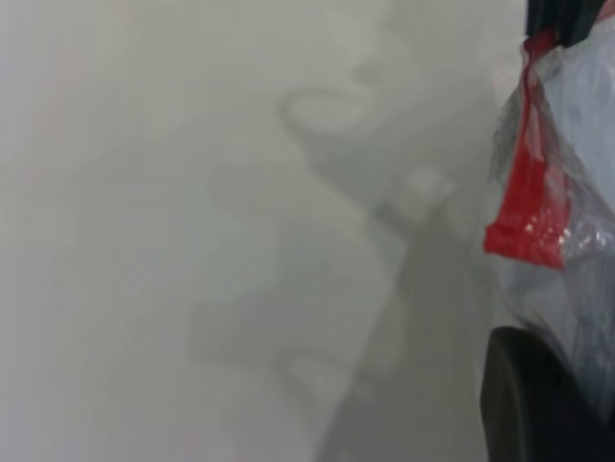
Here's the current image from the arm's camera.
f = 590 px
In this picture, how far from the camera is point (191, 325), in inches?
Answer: 11.7
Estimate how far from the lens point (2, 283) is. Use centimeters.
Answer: 31.5
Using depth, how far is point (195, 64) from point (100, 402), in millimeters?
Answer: 226
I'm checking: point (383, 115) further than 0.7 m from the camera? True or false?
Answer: False.
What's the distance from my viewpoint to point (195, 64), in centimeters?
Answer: 39.4
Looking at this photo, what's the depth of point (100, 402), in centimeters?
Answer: 28.1
